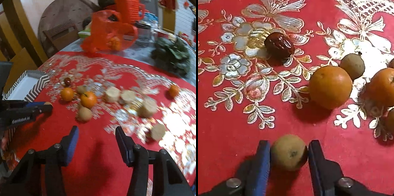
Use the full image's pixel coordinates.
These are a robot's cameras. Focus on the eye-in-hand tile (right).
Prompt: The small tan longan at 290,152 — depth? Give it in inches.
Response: 4.5 inches

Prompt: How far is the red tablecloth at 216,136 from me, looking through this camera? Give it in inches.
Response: 5.4 inches

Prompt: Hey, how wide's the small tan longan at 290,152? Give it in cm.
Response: 2.2 centimetres

